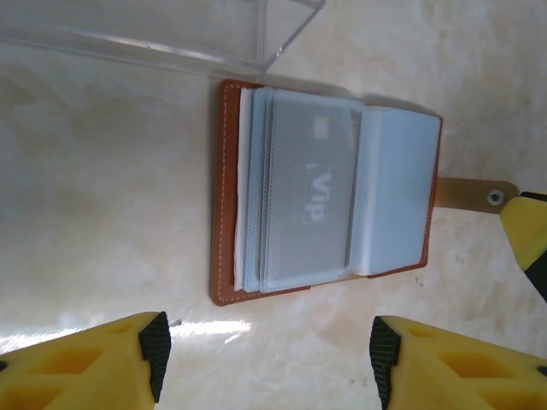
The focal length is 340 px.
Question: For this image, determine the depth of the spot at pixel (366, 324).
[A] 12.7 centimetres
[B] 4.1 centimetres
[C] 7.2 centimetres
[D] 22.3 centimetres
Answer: D

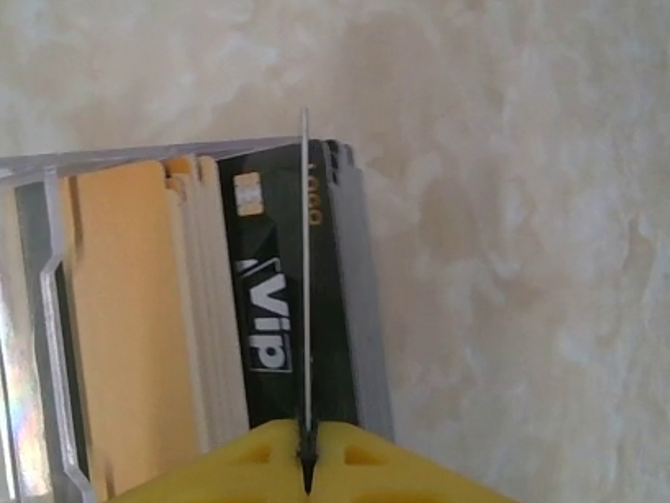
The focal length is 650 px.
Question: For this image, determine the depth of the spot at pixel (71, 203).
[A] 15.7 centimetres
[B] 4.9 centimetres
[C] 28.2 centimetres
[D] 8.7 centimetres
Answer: A

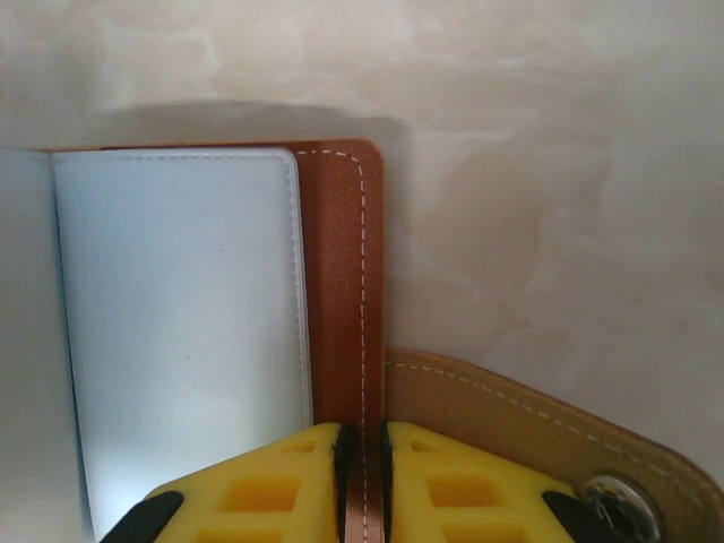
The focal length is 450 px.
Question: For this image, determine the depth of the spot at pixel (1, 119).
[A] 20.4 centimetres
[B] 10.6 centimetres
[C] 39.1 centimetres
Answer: B

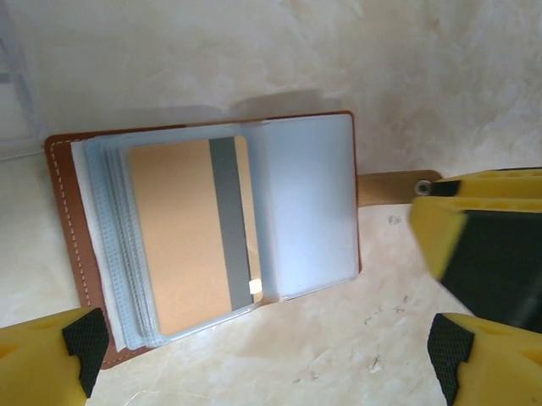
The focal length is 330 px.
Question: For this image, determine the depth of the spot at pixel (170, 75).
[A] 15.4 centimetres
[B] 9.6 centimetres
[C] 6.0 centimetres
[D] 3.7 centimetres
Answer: A

